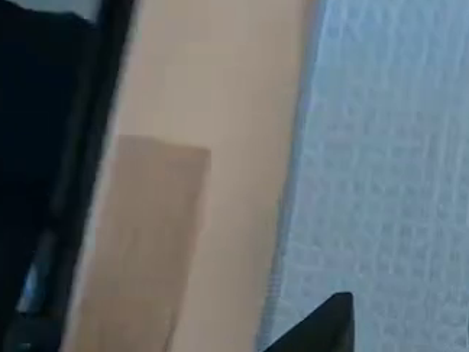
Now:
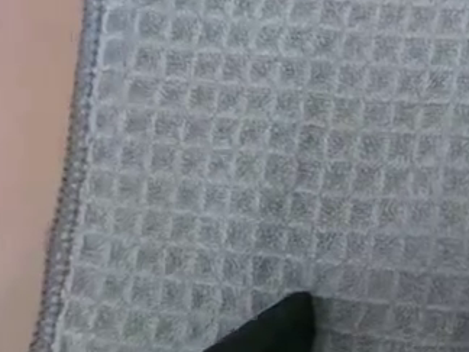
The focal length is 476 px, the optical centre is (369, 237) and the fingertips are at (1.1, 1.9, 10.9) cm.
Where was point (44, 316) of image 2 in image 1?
[275, 271]
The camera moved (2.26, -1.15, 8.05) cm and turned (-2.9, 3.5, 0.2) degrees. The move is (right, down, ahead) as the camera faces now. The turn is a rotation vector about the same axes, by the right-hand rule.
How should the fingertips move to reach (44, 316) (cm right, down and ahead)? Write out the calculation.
Match in image 1: (275, 271)
Lens distortion: small
With the camera's turn undone = (275, 271) rotated by (2.9, -3.5, -0.2) degrees = (245, 248)
Disparity in x = 245 − 44 = 201 px
Pixels from centre = 245 − 369 = -124 px
Depth = (focal length × move right − pixels from centre × move ahead) ÷ disparity = (476 × 2.26 − (-124) × 8.05) ÷ 201 = (1075.76 − (-998.2)) ÷ 201 = 2073.96 ÷ 201 = 10.3 cm
Right of the camera = (x − centre x) × depth ÷ focal length = (44 − 369) × 10.3 ÷ 476 = -7.0 cm
Down from the camera = (y − centre y) × depth ÷ focal length = (316 − 237) × 10.3 ÷ 476 = 1.7 cm
Offset = (right, down, depth) − fingertips = (-7.0, 1.7, 10.3) − (1.1, 1.9, 10.9) = (-8.1, -0.2, -0.6) cm
Between the fingers? no
